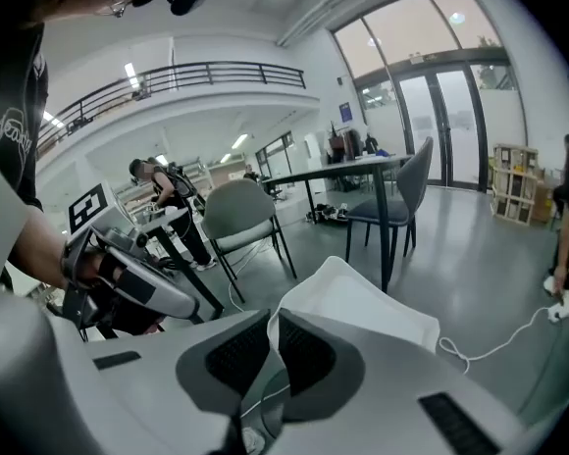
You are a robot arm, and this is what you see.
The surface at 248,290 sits 1.06 metres from the camera.
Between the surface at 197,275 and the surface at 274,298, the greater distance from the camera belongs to the surface at 197,275.
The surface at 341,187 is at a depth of 3.52 metres.
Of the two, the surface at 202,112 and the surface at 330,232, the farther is the surface at 202,112.
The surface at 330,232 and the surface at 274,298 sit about 1.00 metres from each other.
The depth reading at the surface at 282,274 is 1.17 metres.
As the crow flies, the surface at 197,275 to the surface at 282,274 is 1.03 metres.
